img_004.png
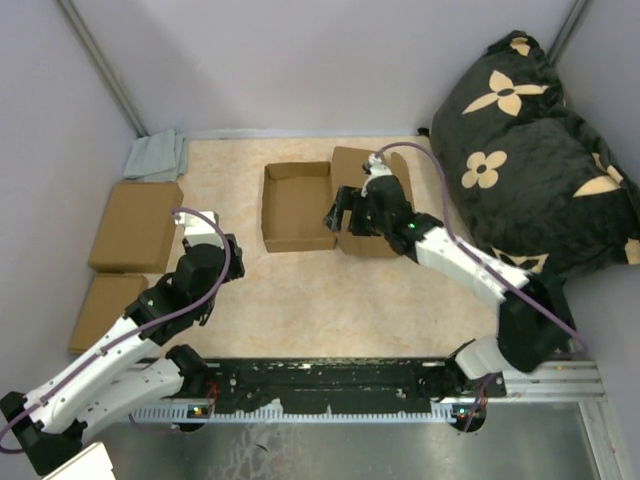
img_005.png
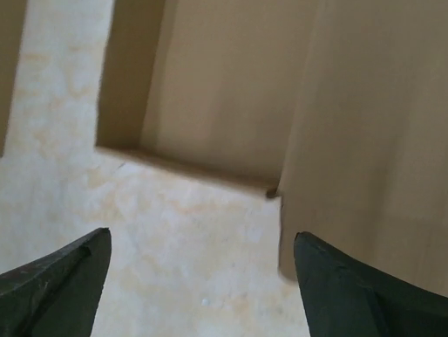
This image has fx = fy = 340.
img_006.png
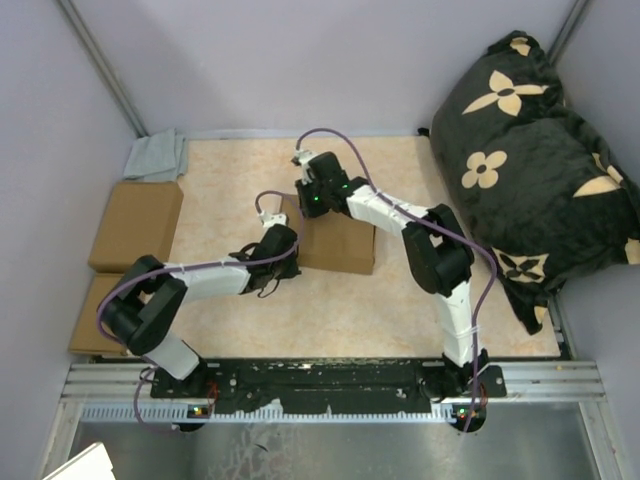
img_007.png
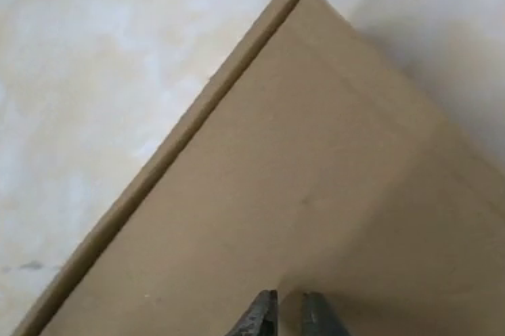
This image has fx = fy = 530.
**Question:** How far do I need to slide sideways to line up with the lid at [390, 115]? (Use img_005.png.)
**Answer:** Estimate: 11.5 centimeters to the right.

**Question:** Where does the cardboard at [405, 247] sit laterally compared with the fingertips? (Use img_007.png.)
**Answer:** 3.4 centimeters to the right to line up with the cardboard at [405, 247].

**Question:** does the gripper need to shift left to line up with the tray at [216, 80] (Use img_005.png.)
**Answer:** no

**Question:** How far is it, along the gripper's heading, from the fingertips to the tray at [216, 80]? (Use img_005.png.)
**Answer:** Estimated 21.2 centimeters.

